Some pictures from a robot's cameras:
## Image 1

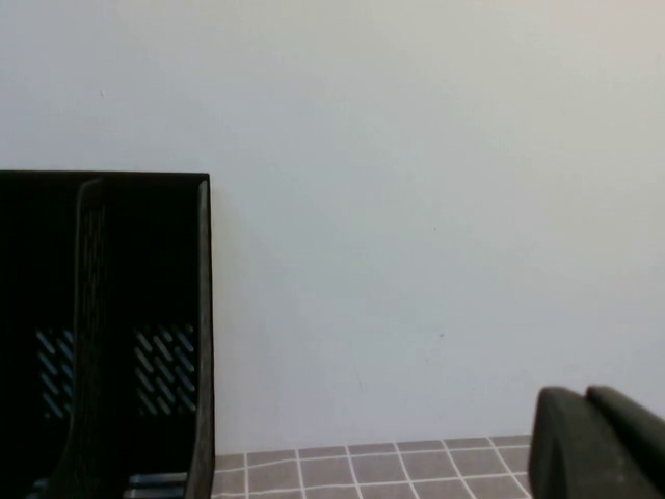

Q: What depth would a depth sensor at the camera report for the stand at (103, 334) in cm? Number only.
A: 48.5
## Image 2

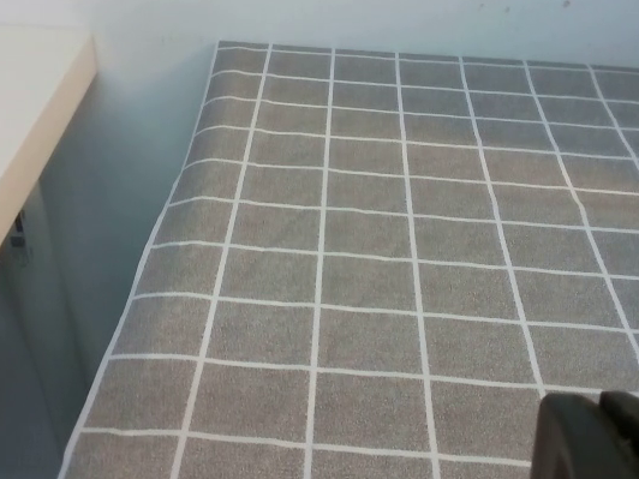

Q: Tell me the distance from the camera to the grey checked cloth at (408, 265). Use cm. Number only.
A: 39.5
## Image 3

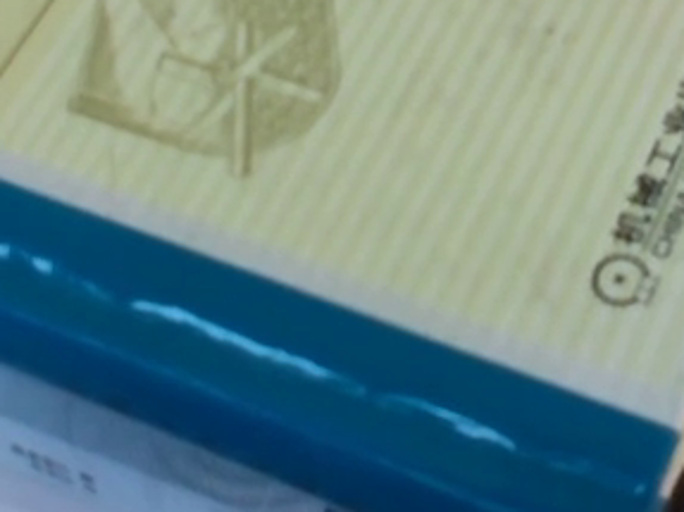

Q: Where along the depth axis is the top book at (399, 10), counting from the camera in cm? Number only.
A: 18.2
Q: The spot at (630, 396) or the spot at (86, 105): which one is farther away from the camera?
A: spot at (86, 105)
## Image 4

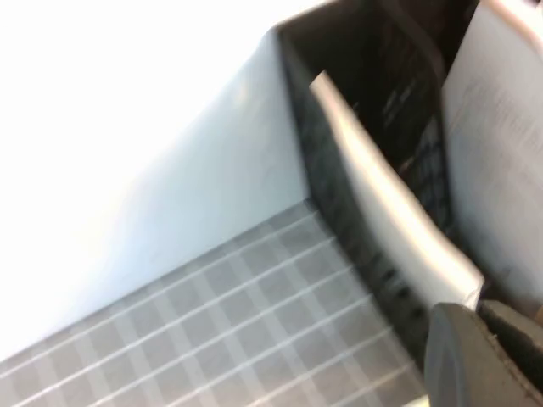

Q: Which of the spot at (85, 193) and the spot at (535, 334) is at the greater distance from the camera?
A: spot at (85, 193)
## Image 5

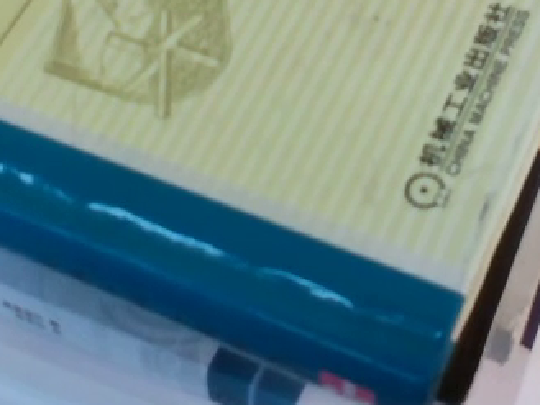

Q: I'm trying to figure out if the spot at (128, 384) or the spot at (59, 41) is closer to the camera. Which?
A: spot at (59, 41)
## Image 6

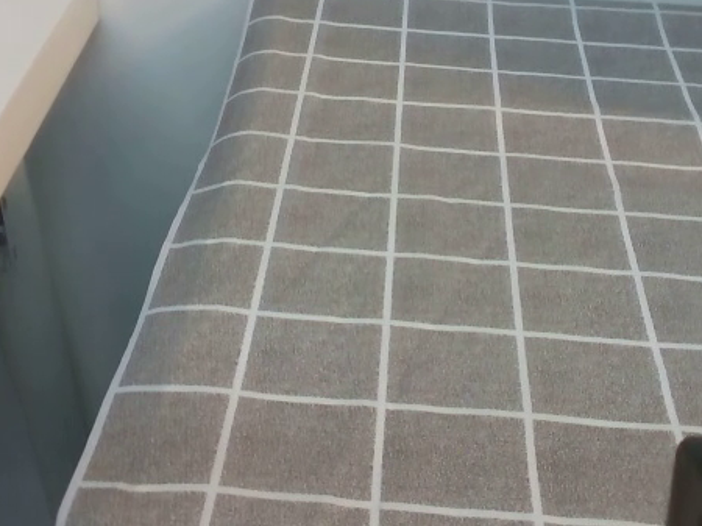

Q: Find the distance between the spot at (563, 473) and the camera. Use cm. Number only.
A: 31.5
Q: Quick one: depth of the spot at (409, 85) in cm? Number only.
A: 50.5
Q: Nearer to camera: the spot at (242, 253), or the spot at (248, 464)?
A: spot at (248, 464)
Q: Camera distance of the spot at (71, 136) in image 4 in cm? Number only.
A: 41.5
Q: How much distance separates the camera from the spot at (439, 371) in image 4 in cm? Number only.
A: 10.3
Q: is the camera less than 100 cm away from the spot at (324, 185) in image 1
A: Yes.
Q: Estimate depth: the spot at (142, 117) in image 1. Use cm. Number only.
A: 52.1
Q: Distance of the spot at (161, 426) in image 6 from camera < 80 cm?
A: Yes.
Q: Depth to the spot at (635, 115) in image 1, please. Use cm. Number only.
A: 58.5
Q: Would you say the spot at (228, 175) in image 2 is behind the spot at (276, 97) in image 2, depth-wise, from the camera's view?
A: No.
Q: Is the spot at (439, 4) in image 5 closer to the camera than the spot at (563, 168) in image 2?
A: Yes.
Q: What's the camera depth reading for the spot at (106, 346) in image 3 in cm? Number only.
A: 17.1
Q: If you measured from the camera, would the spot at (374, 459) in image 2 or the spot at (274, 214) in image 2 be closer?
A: spot at (374, 459) in image 2
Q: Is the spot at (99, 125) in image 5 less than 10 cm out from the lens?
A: No.
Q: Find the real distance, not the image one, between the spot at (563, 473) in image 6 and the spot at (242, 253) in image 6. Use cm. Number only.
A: 15.9
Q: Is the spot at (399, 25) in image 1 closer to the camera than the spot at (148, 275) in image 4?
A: Yes.
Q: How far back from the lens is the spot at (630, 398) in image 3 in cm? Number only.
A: 15.1
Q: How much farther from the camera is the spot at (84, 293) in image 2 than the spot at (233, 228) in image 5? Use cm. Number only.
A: 58.5
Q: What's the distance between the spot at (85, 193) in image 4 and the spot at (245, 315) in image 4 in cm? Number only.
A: 23.5
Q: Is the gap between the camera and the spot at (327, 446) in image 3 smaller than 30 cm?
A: Yes.
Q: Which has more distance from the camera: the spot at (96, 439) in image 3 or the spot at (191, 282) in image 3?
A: spot at (96, 439) in image 3
